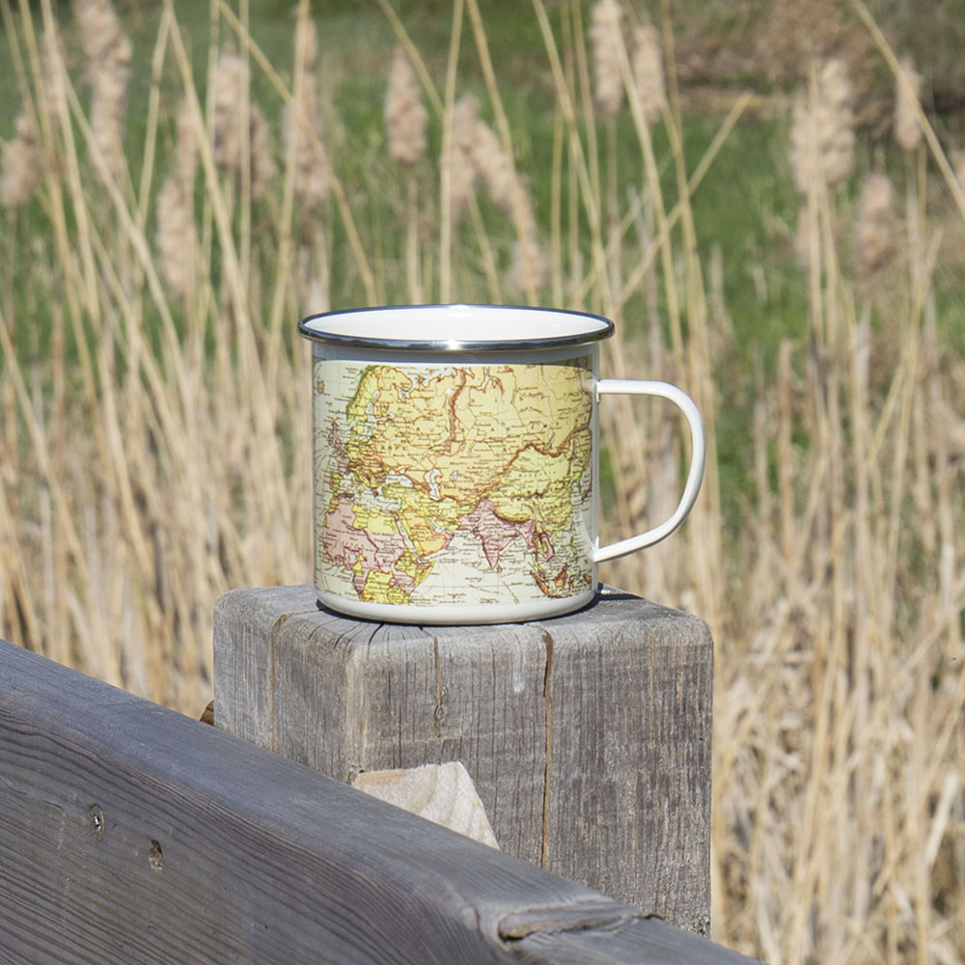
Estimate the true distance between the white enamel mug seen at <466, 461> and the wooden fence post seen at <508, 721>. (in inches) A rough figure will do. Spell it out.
Three inches
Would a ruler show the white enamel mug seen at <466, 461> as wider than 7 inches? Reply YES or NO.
NO
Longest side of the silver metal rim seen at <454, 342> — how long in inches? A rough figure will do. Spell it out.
Three inches
